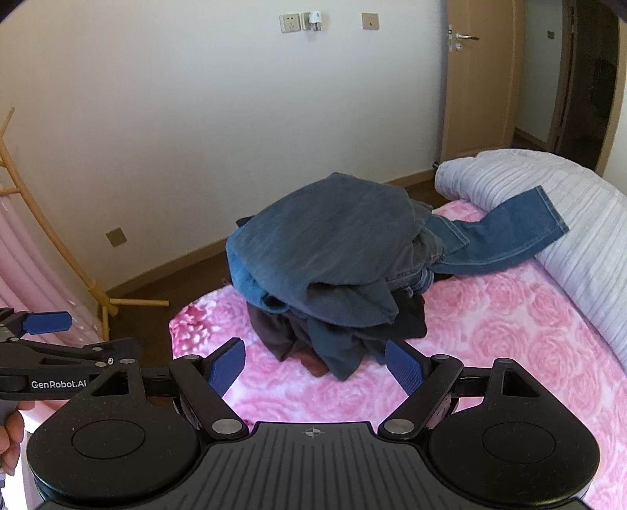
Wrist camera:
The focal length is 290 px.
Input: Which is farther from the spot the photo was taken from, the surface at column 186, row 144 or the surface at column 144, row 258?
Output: The surface at column 144, row 258.
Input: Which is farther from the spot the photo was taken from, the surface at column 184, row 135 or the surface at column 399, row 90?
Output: The surface at column 399, row 90.
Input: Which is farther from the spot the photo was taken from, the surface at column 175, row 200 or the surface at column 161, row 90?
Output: The surface at column 175, row 200.
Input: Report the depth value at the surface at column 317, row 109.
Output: 1.199m.
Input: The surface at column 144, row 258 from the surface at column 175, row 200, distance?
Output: 0.353m.
